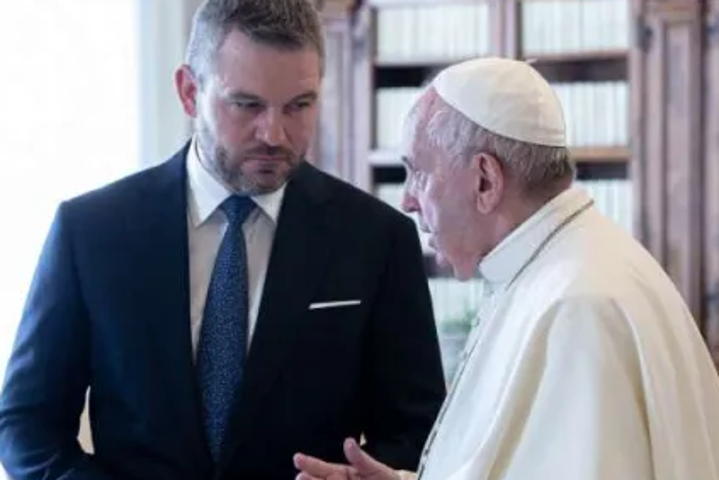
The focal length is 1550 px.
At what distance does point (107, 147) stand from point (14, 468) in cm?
399

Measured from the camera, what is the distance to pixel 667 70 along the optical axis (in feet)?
20.4

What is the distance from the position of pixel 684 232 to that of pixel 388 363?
428 centimetres

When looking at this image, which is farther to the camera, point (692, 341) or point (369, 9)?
point (369, 9)

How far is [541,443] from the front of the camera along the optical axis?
5.52 feet

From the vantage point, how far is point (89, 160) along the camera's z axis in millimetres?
5916

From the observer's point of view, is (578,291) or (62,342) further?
(62,342)

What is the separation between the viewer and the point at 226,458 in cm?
203

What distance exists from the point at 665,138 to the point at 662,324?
4.61m

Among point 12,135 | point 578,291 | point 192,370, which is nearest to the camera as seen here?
point 578,291

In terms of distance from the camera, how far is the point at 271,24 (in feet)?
6.59

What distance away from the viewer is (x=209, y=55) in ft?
6.72

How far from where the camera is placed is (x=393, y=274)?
7.09 ft

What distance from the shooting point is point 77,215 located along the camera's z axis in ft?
7.00

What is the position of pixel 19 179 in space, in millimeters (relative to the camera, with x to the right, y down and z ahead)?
(-1246, -221, 5640)

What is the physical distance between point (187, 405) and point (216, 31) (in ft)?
1.62

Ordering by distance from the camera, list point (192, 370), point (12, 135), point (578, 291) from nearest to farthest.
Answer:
point (578, 291)
point (192, 370)
point (12, 135)

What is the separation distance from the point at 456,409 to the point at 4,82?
4.05 meters

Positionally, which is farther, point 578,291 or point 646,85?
point 646,85

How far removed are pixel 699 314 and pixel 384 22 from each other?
1763mm

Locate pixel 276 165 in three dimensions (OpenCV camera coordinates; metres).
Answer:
(-0.11, -0.10, 2.05)

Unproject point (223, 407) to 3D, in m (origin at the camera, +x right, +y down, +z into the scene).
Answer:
(-0.18, 0.22, 2.06)

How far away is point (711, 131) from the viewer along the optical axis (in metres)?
6.20
